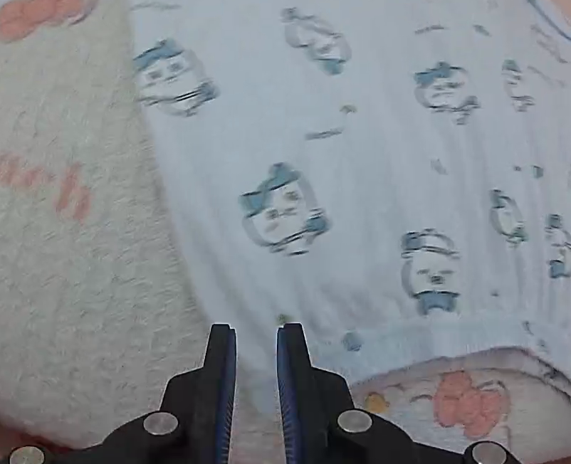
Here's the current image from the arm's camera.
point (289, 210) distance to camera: 169mm
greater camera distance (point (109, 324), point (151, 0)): point (151, 0)
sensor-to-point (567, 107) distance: 271mm
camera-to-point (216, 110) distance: 169mm
